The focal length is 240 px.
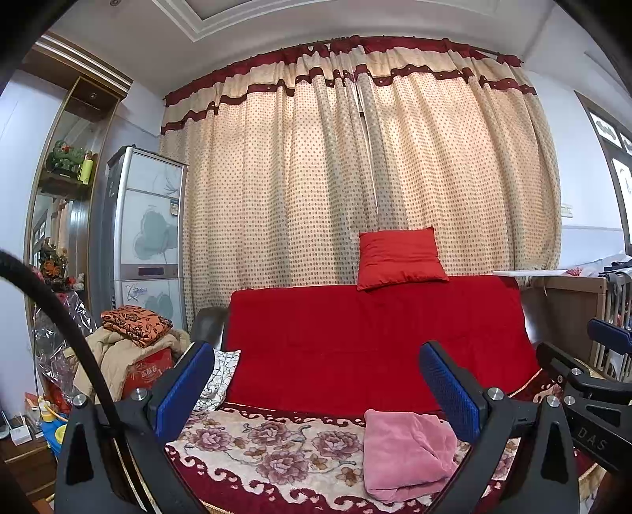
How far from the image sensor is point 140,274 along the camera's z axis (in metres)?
1.059

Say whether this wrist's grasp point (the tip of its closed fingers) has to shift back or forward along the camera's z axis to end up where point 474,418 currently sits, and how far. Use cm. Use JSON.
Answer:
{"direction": "back", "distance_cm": 7.1}

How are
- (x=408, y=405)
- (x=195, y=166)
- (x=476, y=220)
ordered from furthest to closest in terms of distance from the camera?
(x=195, y=166) → (x=476, y=220) → (x=408, y=405)

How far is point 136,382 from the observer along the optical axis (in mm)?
628

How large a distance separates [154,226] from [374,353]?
4.279ft

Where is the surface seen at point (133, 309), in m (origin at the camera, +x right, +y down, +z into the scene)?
(-0.764, 0.159, 0.802)

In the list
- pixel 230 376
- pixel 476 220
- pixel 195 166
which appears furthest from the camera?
pixel 195 166

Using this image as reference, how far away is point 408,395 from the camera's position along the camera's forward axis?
0.727m

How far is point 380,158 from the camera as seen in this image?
120.6cm

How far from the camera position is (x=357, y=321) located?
0.949m

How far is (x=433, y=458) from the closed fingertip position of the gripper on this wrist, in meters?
0.461

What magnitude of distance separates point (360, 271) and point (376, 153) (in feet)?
2.230

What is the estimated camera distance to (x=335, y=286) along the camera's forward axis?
106.6 cm

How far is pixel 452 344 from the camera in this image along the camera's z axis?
0.789 m

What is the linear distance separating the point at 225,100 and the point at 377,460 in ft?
6.687

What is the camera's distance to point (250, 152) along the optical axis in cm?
129.0

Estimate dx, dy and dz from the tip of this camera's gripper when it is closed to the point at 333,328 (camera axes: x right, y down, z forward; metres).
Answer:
(0.077, 0.194, 0.824)

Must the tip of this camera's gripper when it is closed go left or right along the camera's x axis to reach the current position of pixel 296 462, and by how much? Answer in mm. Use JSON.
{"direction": "left", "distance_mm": 47}

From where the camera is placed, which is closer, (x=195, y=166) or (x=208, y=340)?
(x=208, y=340)

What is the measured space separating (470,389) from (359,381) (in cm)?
82.4

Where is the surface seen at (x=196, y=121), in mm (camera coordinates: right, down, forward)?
(-886, -1127, 1406)

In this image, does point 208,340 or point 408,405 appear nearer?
point 408,405

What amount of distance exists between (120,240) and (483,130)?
2124 millimetres

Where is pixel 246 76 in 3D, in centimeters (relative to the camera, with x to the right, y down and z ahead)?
(-51.3, -146.2, 132.4)

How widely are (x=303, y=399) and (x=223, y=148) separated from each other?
1.478 m

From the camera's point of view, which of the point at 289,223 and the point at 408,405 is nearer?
the point at 408,405

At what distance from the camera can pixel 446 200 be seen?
112.2 centimetres
